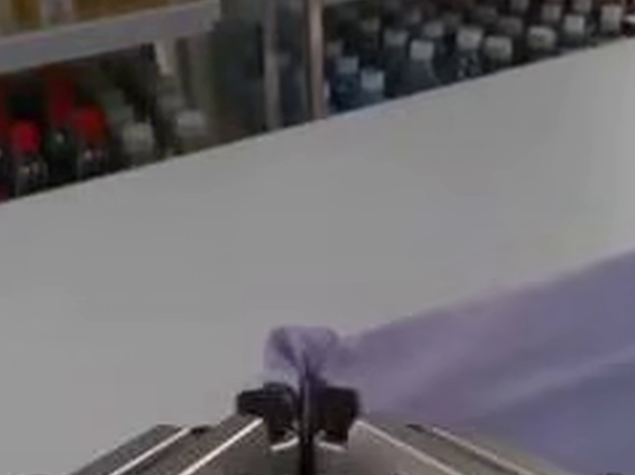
1. How far does the spot at x=492, y=197 lie from the point of view of this shot (cm)?
46.6 centimetres
2. Work out how far the spot at x=57, y=417 is from the camera's viewpoint. Answer in cm.
32.5 centimetres
3. How much distance separates the camera from the spot at x=282, y=35 (cm)?
98.1 centimetres
4. I'd like the distance from the camera to the spot at x=253, y=248. Answer in cm.
42.3 centimetres
5. The spot at x=601, y=240 vs the spot at x=468, y=27: is the first one nearer the camera? Yes or no?
Yes
6. What's the depth to the spot at x=216, y=248 (cm)?
42.3 centimetres
7. Roughly how far is the spot at x=492, y=197 from the spot at x=57, y=417 in the actual scene (cm)?
25.1 centimetres
